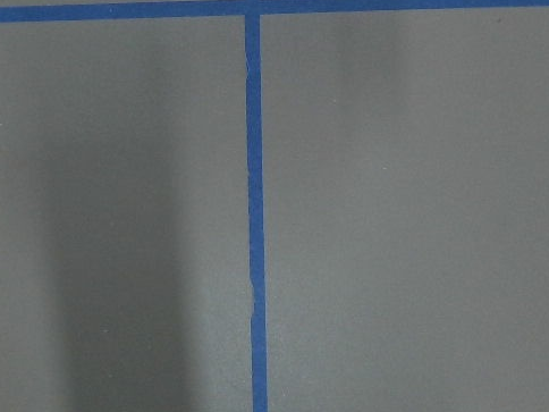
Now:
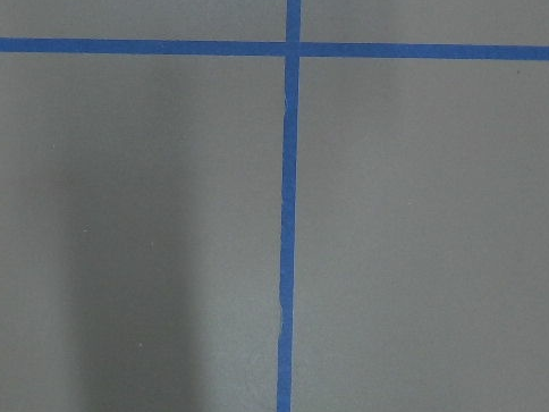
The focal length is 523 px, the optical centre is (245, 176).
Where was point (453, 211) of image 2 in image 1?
[432, 176]
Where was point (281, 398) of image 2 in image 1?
[257, 381]
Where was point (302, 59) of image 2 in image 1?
[262, 17]
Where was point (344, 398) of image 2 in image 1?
[323, 378]
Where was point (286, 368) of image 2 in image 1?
[260, 349]
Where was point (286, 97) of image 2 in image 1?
[247, 59]
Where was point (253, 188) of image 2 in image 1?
[217, 160]
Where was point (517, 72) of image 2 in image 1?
[499, 20]
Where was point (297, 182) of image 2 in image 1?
[264, 151]
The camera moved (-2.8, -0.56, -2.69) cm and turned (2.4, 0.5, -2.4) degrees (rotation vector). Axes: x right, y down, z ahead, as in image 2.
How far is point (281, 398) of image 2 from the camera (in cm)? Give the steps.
In image 1: (257, 381)
Lens distortion: small
With the camera's turn undone = (257, 381) rotated by (-2.4, -0.5, 2.4) degrees = (243, 407)
Parallax in x = 243 - 281 = -38 px
Pixels from centre = 243 - 245 = -2 px
Depth = (focal length × move right - pixels from centre × move ahead) / parallax = (523 × (-2.8) - (-2) × (-2.69)) / (-38) = (-1464.4 - 5.38) / (-38) = -1469.78 / (-38) = 38.7 cm
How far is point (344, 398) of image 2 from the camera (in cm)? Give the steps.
In image 1: (323, 378)
Lens distortion: small
With the camera's turn undone = (323, 378) rotated by (-2.4, -0.5, 2.4) degrees = (311, 406)
Parallax in x = 311 - 344 = -33 px
Pixels from centre = 311 - 245 = 66 px
Depth = (focal length × move right - pixels from centre × move ahead) / parallax = (523 × (-2.8) - 66 × (-2.69)) / (-33) = (-1464.4 - (-177.54)) / (-33) = -1286.86 / (-33) = 39.0 cm
